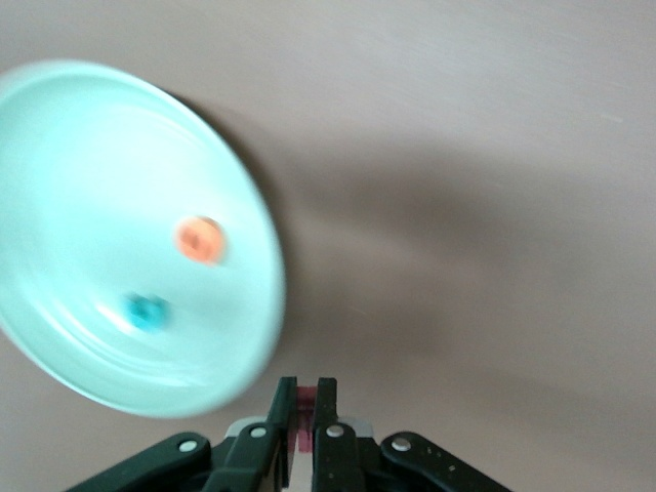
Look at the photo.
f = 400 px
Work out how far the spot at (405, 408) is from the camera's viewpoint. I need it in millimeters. Close to 230 millimeters.
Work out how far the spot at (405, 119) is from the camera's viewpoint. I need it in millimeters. Close to 182 millimeters.
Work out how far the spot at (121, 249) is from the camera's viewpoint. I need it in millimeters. Close to 231 millimeters.
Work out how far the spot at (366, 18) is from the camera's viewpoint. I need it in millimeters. Close to 172 millimeters.
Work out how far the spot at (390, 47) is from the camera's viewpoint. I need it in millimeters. Close to 174 millimeters.
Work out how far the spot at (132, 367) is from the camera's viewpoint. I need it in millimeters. Close to 249 millimeters.
